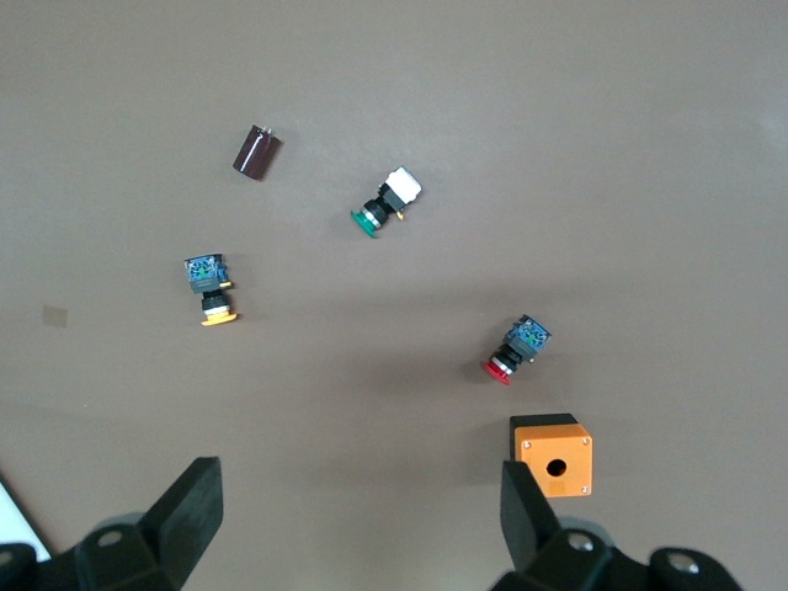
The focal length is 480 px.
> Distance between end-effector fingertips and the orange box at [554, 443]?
The distance separating the orange box at [554, 443] from the fingertips is 0.409 m.
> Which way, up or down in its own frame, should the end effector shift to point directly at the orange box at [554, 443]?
In the gripper frame, pointing straight at the orange box at [554, 443] requires the gripper to move down.
